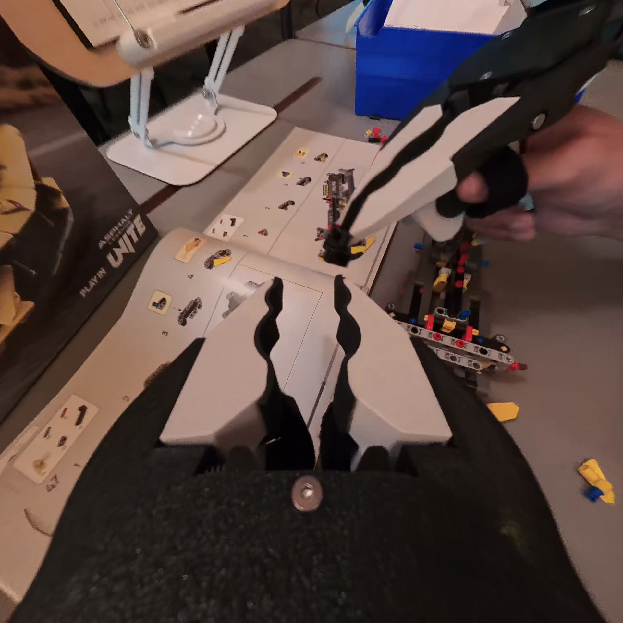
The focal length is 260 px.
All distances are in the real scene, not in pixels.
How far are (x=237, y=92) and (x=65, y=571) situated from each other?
0.612 m

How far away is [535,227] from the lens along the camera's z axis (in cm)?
19.8

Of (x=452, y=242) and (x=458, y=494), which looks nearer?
(x=458, y=494)

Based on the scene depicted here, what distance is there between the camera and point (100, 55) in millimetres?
212

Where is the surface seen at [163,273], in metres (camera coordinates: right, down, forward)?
(-0.130, -0.034, 0.229)

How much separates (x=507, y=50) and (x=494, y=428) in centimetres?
20.1

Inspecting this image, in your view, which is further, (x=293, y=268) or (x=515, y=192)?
(x=293, y=268)

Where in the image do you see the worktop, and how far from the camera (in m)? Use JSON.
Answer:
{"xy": [556, 387], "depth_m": 0.203}

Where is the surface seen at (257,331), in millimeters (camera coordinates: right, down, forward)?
(-20, 7, 98)

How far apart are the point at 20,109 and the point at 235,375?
9.26 inches

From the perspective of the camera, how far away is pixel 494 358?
18.3 centimetres

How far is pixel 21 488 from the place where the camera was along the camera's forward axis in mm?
176

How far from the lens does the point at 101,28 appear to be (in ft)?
0.676

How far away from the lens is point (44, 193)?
187 millimetres

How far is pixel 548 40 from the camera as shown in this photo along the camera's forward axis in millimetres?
128

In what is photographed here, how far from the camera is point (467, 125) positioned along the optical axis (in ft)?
0.439

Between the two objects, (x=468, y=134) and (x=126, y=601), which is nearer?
(x=126, y=601)

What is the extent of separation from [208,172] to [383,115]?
0.284 m
